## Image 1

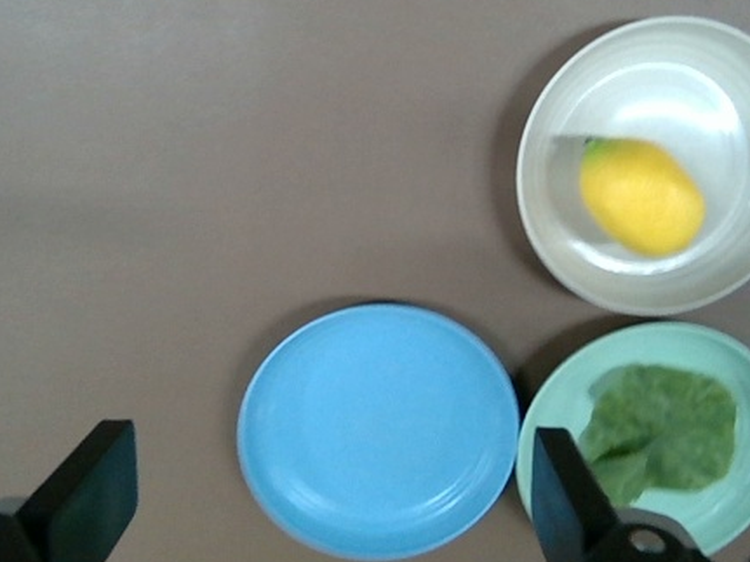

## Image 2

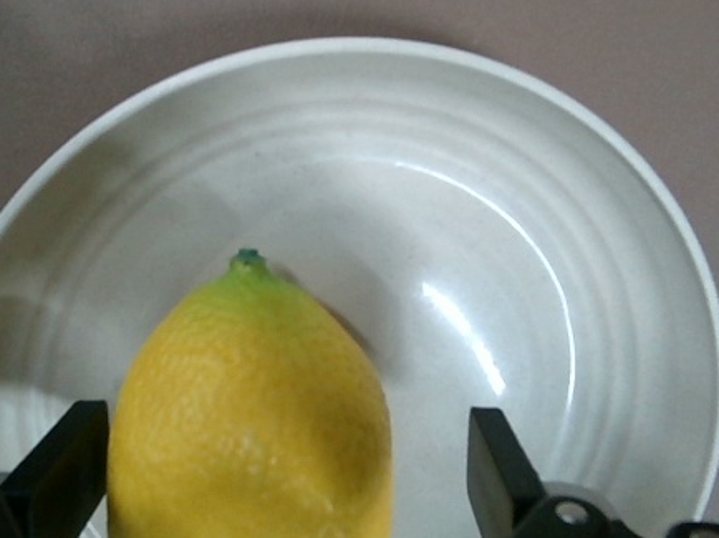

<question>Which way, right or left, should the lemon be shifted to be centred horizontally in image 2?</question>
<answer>right</answer>
